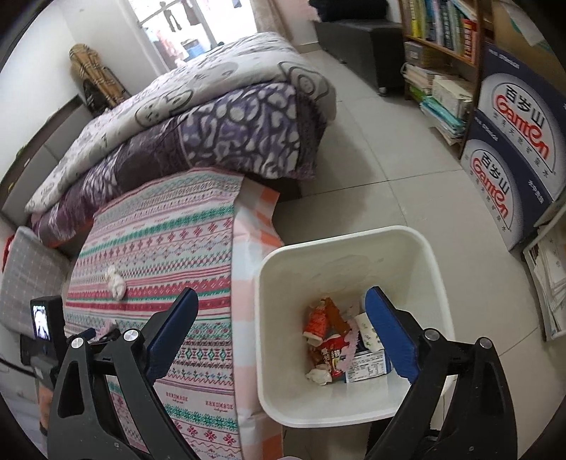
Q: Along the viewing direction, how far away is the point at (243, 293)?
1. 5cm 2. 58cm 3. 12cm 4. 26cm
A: 4.
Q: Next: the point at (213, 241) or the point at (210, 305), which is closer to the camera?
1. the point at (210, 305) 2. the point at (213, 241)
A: 1.
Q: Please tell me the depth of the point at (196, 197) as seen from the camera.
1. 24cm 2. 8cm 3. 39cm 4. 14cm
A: 3.
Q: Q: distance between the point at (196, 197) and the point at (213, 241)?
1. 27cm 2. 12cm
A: 2.
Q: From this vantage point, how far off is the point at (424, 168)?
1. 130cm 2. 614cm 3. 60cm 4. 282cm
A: 3.
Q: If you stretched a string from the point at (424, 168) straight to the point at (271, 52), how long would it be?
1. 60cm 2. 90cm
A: 1.
